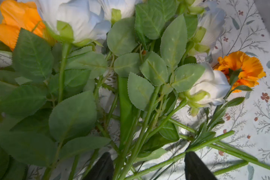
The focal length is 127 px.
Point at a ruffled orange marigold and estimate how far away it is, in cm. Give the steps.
Pixel: (244, 69)
Edge pixels: (227, 55), (255, 85)
Size in the image = √((255 − 227)² + (85 − 55)²) = 41 px
True size ≈ 6.4 cm
Depth = focal length × true size / size in the image = 127 × 6.4 / 41 = 19.8 cm
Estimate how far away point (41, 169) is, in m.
0.159
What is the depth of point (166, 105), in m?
0.174
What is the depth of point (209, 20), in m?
0.182
